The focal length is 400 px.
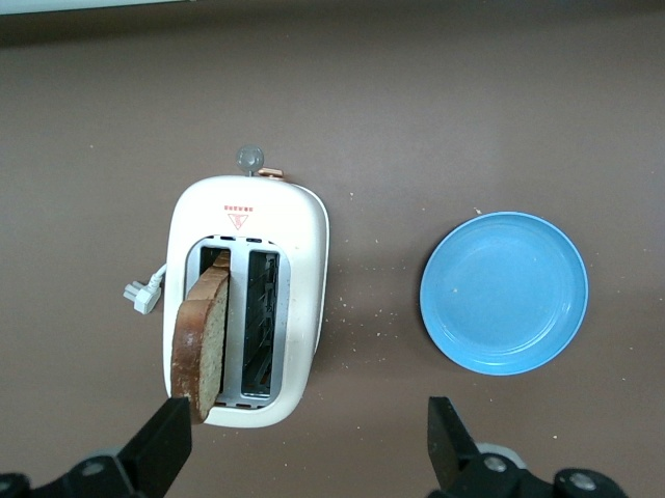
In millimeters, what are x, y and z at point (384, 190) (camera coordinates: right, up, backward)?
(59, 76, -486)

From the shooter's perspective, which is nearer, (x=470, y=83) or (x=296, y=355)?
(x=296, y=355)

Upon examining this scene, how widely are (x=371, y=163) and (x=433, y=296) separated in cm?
17.7

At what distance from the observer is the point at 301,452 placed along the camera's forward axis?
524 millimetres

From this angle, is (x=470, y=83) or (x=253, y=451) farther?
(x=253, y=451)

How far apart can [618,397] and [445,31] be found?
50.6cm

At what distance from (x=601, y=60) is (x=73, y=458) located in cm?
82.8

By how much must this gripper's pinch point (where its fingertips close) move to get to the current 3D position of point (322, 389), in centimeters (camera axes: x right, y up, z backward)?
(-0.7, -11.2, -35.0)

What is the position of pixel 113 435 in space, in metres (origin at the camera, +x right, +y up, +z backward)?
(-0.292, -0.239, -0.524)

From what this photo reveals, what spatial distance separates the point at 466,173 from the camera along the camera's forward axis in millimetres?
484

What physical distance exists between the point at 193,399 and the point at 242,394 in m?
0.084

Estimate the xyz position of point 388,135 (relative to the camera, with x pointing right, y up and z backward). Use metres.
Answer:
(0.062, 0.141, -0.479)

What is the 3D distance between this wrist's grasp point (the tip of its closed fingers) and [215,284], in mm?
170

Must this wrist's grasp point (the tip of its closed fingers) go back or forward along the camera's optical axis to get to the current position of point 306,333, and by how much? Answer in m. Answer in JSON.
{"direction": "forward", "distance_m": 0.179}

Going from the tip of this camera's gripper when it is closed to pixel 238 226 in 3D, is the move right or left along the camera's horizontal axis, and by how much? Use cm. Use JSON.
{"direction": "left", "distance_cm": 7.0}

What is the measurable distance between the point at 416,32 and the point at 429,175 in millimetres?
167

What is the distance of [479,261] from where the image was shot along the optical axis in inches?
19.17

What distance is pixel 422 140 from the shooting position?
0.480 m

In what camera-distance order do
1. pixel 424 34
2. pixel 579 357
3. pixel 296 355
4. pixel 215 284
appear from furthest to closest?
pixel 579 357 > pixel 424 34 > pixel 296 355 > pixel 215 284

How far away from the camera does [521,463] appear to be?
0.523m

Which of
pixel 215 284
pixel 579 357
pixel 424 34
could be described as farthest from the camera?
pixel 579 357

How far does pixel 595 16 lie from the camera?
465 millimetres

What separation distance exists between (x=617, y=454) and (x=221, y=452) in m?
0.517

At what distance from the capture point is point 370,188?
0.486 m

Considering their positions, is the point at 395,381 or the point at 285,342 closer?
the point at 285,342

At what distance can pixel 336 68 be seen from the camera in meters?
0.472

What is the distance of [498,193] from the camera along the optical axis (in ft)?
1.594
